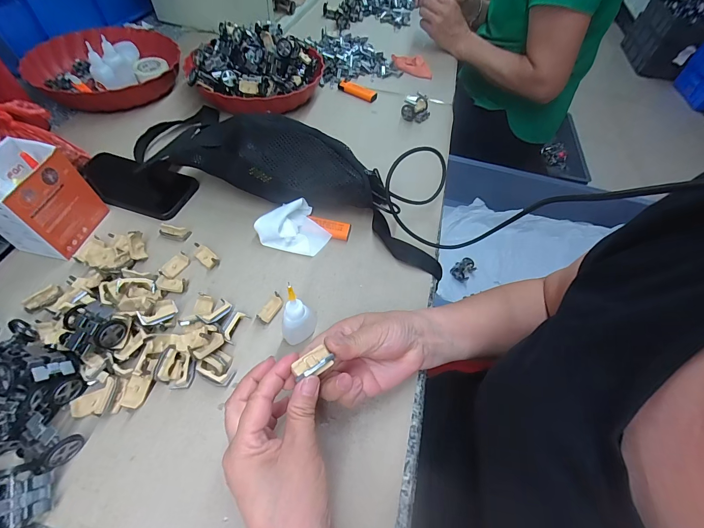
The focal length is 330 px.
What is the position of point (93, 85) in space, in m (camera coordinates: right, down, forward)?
(-0.472, -0.326, 0.591)

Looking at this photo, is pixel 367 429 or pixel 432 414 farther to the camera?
pixel 432 414

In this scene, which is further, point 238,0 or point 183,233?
point 238,0

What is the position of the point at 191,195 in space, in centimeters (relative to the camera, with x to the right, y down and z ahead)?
(-22.8, -9.7, 46.1)

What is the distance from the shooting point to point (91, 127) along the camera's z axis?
0.567 m

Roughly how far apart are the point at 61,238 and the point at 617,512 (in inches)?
21.14

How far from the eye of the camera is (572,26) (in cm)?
59.8

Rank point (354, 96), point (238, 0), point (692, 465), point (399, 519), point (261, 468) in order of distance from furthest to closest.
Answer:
1. point (238, 0)
2. point (354, 96)
3. point (399, 519)
4. point (261, 468)
5. point (692, 465)

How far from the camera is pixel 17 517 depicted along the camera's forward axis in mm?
246

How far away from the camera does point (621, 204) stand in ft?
2.465

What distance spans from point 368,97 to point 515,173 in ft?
1.297

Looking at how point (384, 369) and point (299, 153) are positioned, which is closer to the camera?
point (384, 369)

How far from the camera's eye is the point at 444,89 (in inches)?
26.21

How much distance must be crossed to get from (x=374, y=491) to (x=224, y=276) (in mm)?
273

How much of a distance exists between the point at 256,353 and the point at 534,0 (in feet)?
2.535

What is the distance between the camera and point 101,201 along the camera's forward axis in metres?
0.433

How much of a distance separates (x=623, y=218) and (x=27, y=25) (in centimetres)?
128.9

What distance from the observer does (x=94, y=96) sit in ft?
1.762

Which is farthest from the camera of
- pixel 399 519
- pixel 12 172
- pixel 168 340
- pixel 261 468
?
pixel 12 172

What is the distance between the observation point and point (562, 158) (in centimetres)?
177.2

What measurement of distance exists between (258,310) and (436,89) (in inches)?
22.81

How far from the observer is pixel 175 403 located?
308 mm

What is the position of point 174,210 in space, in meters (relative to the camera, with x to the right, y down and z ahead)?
(-0.245, -0.073, 0.448)
